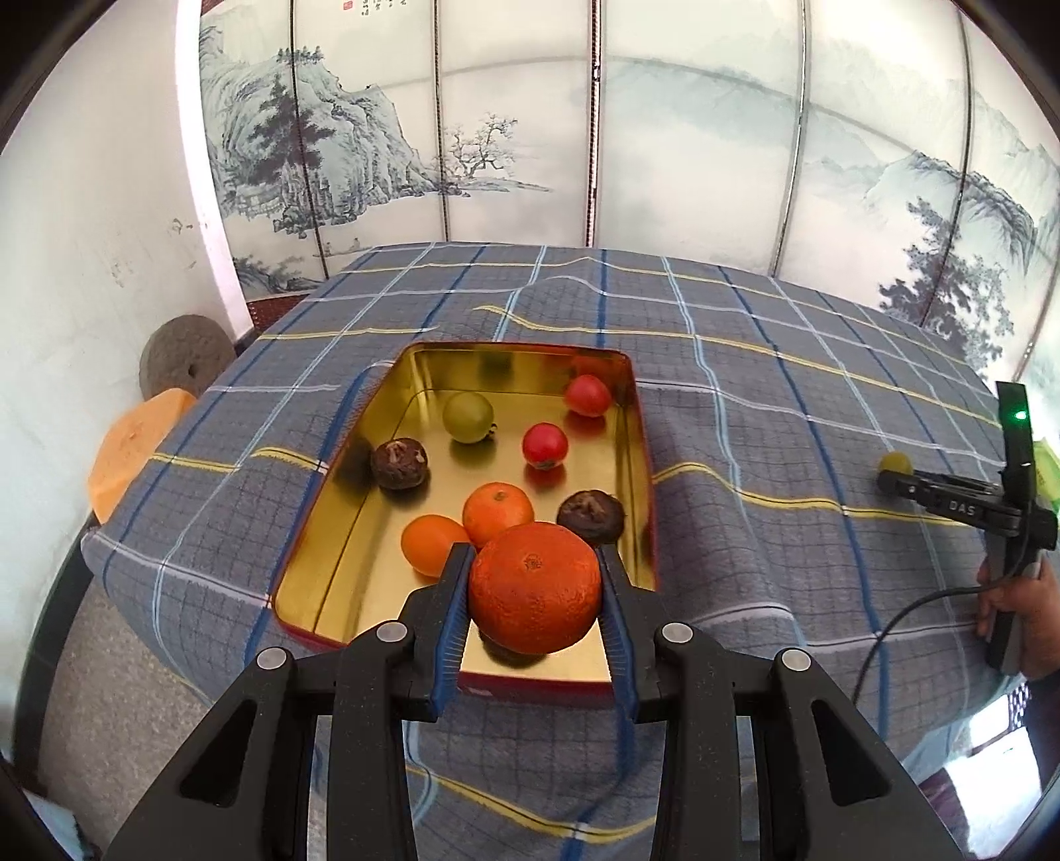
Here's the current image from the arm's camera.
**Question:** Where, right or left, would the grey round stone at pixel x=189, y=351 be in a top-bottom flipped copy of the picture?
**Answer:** left

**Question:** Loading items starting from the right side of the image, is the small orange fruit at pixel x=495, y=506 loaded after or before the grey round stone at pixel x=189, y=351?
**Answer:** before

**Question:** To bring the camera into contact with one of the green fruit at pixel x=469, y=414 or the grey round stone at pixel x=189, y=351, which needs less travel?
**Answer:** the green fruit

